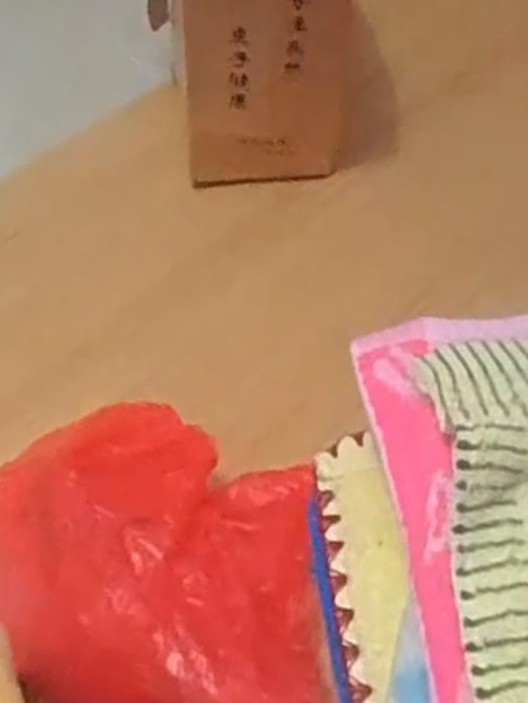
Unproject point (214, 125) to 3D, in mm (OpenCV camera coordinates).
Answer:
(-48, -218, 767)

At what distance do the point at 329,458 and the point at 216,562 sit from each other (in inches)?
5.72

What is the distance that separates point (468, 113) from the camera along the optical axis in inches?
34.70

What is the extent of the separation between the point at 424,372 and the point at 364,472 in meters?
0.065

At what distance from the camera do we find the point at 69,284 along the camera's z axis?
31.36 inches

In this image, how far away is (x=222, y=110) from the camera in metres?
0.755

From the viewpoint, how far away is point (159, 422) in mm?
604

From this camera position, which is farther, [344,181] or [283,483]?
[344,181]

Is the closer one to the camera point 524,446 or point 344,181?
point 524,446

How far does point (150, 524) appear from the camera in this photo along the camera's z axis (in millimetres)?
523

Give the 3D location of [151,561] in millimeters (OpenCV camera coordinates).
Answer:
(-66, 118, 503)

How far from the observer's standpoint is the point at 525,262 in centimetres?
84.9

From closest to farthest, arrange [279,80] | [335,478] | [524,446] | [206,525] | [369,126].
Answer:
[524,446] < [335,478] < [206,525] < [279,80] < [369,126]

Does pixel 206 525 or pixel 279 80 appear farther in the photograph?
pixel 279 80

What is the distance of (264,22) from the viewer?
672 mm

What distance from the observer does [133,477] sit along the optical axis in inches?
21.56

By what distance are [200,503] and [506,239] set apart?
0.468 m

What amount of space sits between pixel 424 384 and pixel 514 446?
0.055m

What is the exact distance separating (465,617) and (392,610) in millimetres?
61

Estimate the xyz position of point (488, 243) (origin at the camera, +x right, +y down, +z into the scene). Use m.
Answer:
(0.234, -0.115, 0.856)

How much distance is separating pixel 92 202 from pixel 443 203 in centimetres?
36.5

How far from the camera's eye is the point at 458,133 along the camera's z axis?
0.871 metres

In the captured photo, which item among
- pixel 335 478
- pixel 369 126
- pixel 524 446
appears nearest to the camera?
pixel 524 446
